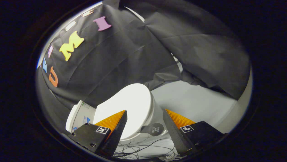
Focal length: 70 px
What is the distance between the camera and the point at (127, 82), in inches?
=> ~40.5 inches
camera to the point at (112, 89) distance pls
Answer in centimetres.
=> ~99.9 centimetres
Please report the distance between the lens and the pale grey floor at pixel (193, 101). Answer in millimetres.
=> ~478 millimetres
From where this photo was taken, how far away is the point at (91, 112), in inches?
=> ~16.4 inches
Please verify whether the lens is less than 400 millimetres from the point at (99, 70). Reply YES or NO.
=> NO
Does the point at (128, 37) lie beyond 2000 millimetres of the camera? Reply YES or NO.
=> NO
